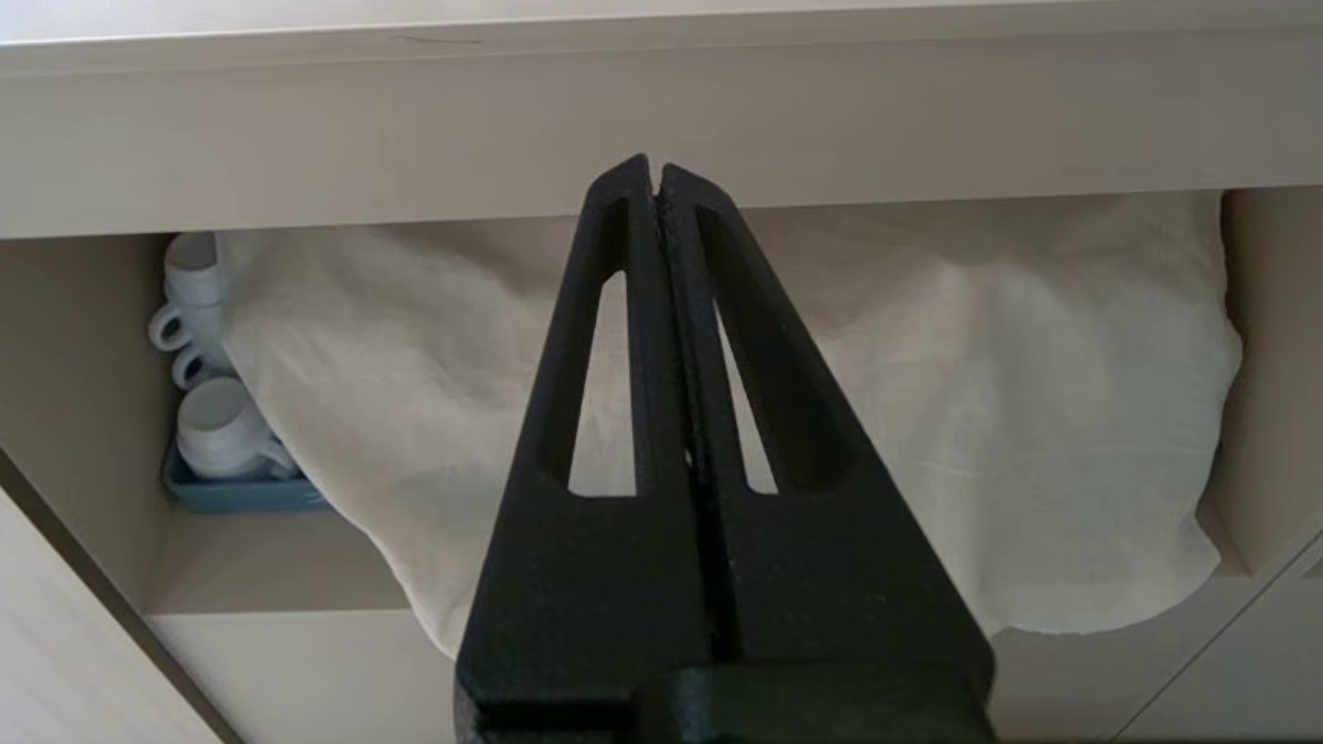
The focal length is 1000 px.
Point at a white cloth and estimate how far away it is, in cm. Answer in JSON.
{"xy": [1018, 327], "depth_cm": 64.4}
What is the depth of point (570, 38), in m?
0.36
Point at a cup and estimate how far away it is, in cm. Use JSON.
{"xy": [226, 441], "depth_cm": 73.4}
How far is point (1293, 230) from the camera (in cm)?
64.7
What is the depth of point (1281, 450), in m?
0.67
